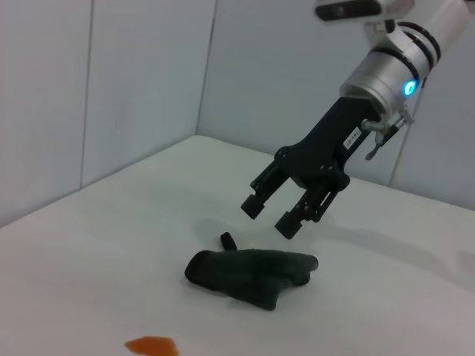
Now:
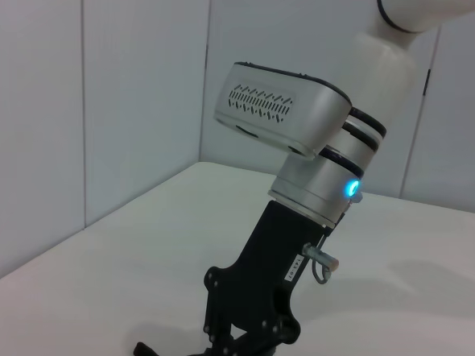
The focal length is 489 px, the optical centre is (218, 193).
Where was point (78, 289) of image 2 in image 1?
[72, 246]
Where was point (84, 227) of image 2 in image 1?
[80, 188]
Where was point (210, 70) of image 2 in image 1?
[215, 43]
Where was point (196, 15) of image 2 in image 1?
out of view
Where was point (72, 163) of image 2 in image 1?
[74, 124]
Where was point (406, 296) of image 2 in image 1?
[385, 278]
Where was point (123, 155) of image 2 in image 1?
[123, 120]
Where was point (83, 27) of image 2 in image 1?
out of view
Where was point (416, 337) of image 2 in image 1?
[392, 315]
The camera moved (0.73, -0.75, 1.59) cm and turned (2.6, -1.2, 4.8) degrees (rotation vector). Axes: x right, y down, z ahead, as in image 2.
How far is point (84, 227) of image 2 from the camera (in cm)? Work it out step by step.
In image 1: (80, 188)
Lens distortion: small
Without the rotation = (80, 188) rotated by (-2.6, 1.2, -4.8) degrees = (92, 221)
Parallax in x = 92 - 84 = 8 px, too small to triangulate
Estimated depth ≈ 66.9 cm
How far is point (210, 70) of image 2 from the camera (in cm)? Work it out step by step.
In image 1: (215, 43)
Lens distortion: small
Without the rotation = (215, 43) rotated by (-2.6, 1.2, -4.8) degrees = (214, 67)
Parallax in x = 214 - 210 = 4 px, too small to triangulate
Estimated depth ≈ 94.7 cm
